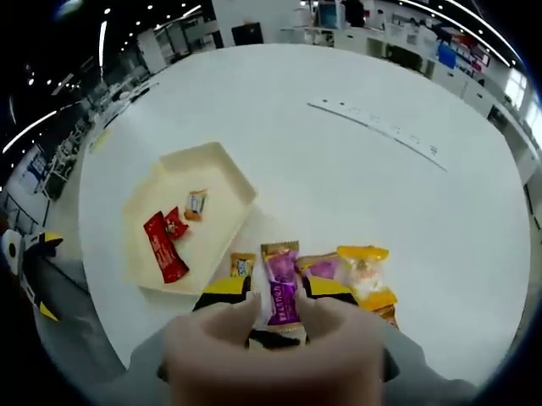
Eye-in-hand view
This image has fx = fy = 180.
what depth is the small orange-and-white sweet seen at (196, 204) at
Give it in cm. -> 20.2 centimeters
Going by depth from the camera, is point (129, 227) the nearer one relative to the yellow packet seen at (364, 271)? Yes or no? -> no
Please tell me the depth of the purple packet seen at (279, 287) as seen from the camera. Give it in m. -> 0.142 meters
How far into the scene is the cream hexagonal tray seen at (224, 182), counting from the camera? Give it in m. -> 0.224 meters
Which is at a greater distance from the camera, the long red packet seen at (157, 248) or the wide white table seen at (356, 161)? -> the wide white table
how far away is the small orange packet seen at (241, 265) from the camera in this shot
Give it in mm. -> 167 millimeters
